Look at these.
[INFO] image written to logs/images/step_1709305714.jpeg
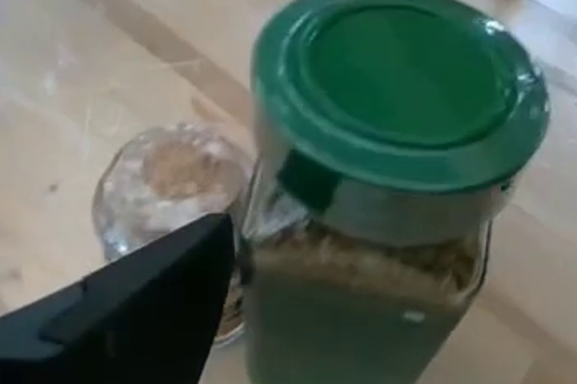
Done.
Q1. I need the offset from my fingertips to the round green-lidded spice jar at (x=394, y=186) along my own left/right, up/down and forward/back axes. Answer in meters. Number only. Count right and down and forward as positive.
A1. (-0.007, -0.028, -0.035)

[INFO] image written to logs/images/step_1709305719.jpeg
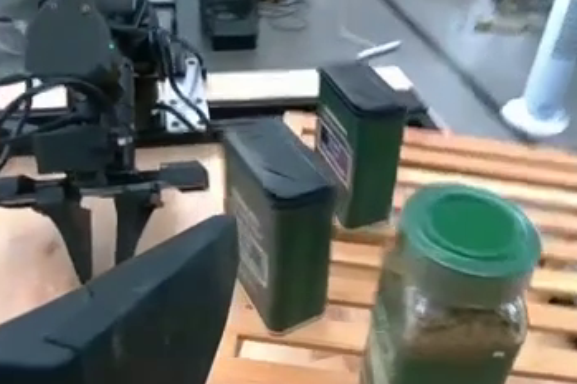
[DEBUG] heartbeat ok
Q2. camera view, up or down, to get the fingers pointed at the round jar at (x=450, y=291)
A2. down

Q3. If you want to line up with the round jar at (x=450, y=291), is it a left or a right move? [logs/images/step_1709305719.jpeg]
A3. right

